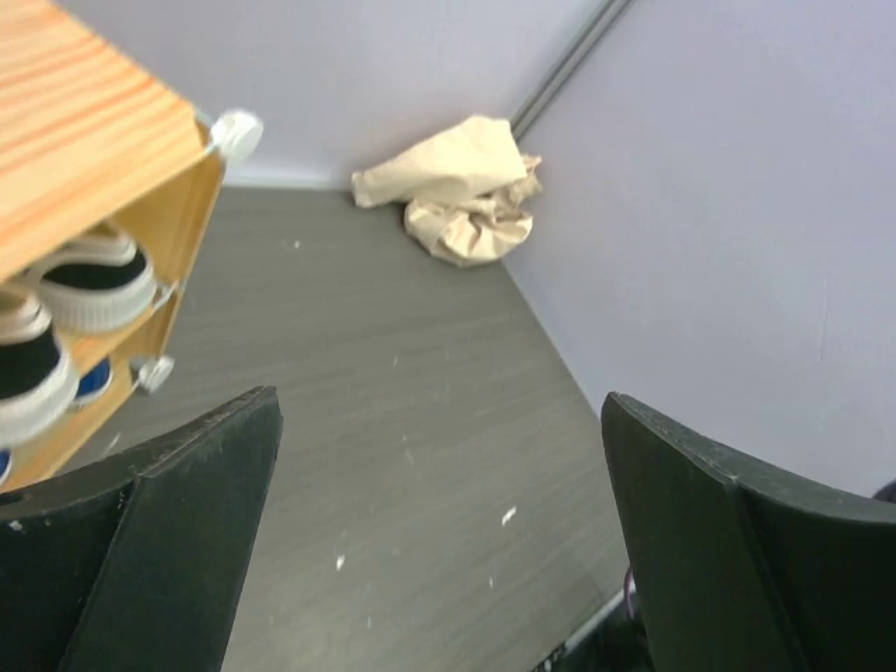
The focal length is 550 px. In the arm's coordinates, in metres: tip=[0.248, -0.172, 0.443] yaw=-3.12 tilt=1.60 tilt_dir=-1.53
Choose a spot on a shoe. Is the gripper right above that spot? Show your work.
Shoe: pixel (38, 377)
Where the gripper would land: (160, 666)
Gap right in the picture ≈ -0.132 m
Gap up in the picture ≈ 0.096 m
Picture right, in the arm's axes = (cos(yaw), sin(yaw)) = (cos(-3.12), sin(-3.12)) = (-1.000, -0.022)
Picture up, in the arm's axes = (-sin(yaw), cos(yaw)) = (0.022, -1.000)
Move = gap right × picture right + gap up × picture up = -0.132 × (-1.000, -0.022) + 0.096 × (0.022, -1.000) = (0.134, -0.093) m
Target = tip + move = (0.248, -0.172) + (0.134, -0.093) = (0.382, -0.265) m
Length of the move = √(0.134² + (-0.093)²) = 0.163 m
Lined up (within 0.02 m)? 0.163 ≥ 0.02, so no
